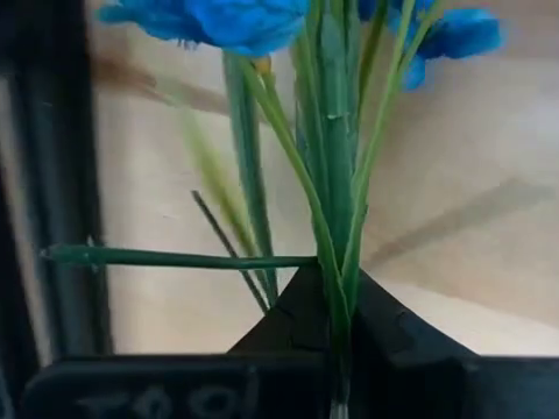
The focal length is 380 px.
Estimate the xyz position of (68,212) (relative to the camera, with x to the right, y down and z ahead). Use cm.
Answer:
(-9.4, 0.1, 17.2)

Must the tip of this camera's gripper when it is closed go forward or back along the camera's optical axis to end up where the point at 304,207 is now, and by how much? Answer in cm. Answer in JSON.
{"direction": "forward", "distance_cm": 2.6}

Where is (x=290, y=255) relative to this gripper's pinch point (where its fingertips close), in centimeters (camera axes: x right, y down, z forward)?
(-1.1, -0.2, 3.5)

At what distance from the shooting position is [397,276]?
13.1cm

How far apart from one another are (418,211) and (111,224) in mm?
132

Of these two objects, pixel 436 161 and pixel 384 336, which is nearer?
pixel 384 336

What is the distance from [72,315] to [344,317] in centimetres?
16.9

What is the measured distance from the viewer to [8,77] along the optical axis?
15.5 centimetres

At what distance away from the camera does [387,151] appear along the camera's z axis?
11.7 centimetres

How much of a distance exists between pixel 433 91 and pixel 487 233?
47 mm

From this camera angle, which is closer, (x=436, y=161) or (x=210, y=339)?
(x=436, y=161)

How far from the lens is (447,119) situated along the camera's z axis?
10.7 centimetres

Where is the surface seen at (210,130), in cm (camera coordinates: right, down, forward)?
(-2.5, -2.8, 13.7)

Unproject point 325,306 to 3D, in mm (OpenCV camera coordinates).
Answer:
(9, 20, 75)

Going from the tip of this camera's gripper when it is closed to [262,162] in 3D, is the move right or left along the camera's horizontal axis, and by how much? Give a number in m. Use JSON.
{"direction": "left", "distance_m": 0.021}

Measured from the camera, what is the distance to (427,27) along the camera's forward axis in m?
0.098

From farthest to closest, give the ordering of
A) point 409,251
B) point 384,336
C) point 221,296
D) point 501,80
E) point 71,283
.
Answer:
point 71,283
point 221,296
point 409,251
point 501,80
point 384,336

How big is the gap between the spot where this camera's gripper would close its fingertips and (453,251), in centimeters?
4.4

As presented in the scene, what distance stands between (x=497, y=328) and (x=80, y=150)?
0.174 metres

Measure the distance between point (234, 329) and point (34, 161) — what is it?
0.114 m

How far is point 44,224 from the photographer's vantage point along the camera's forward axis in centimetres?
18.0

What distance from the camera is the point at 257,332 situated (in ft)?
0.211

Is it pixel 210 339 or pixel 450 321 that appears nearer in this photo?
pixel 450 321

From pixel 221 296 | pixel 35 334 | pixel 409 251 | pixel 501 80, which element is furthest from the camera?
pixel 35 334

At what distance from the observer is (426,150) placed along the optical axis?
4.42 inches

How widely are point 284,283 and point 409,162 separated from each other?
0.219 ft

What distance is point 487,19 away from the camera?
0.307 feet
